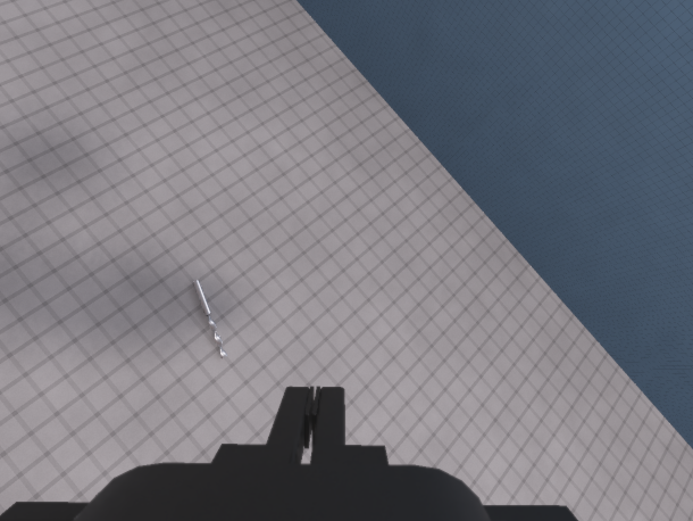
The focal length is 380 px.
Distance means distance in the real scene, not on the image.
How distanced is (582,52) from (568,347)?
14.07 inches

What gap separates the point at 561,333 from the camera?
329 millimetres

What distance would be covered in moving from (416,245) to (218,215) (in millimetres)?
159

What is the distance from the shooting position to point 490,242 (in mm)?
335

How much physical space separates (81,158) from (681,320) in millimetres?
772

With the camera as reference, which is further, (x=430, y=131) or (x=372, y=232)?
(x=430, y=131)

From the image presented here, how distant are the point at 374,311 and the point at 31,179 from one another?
0.253 meters

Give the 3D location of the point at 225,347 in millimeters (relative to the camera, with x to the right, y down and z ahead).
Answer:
(-82, 59, 256)

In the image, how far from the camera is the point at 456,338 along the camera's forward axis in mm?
302

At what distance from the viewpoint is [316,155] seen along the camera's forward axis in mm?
313

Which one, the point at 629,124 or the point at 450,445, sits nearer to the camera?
the point at 450,445

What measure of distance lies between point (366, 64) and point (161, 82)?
0.518m

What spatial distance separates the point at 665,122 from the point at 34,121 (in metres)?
0.611

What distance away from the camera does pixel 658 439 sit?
32.6 centimetres

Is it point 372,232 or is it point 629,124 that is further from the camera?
point 629,124

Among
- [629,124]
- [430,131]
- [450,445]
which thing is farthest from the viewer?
[430,131]

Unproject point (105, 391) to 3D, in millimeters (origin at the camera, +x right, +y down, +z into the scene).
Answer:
(-147, 80, 232)

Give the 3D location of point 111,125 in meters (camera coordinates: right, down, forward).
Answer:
(-0.171, -0.099, 0.275)

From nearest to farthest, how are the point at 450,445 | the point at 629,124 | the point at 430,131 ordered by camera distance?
the point at 450,445
the point at 629,124
the point at 430,131

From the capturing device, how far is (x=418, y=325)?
29.6cm

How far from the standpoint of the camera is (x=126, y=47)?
0.966 ft

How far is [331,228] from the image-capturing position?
0.299m

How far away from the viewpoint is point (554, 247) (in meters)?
0.657
